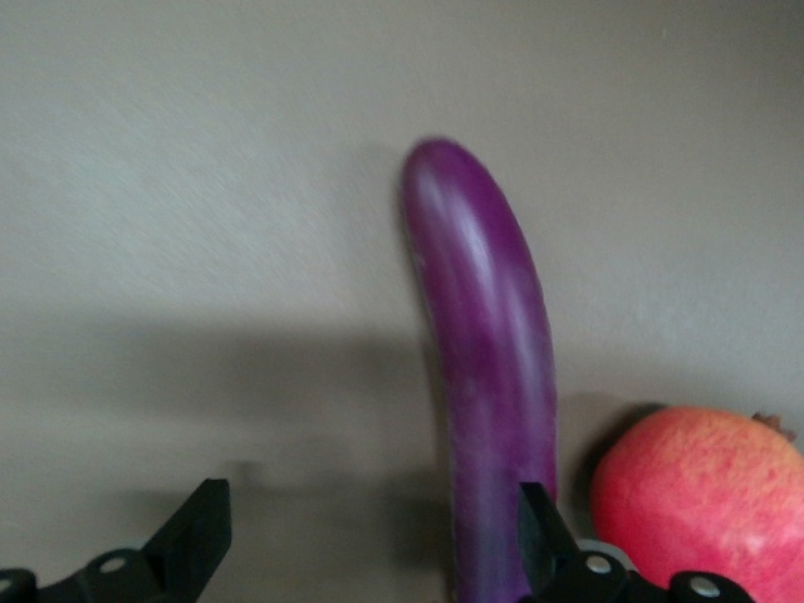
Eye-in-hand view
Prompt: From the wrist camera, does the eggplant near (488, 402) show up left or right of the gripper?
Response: Right

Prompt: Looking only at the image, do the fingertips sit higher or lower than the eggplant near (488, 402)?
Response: Lower

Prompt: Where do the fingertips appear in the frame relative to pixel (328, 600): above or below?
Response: Above

